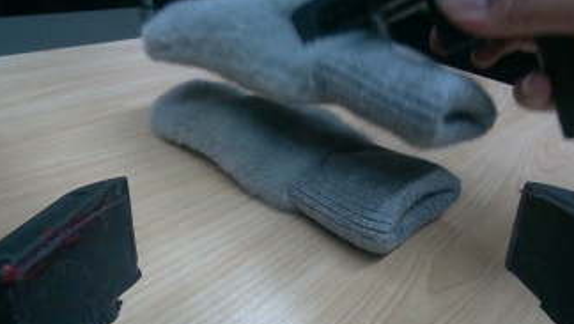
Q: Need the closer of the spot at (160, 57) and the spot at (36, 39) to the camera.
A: The spot at (160, 57)
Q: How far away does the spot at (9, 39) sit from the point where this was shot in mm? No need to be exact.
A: 1267 mm
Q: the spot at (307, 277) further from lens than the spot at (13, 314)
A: Yes
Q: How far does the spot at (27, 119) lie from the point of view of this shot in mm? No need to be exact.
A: 300 mm
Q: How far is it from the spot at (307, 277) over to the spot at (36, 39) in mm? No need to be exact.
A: 1467 mm
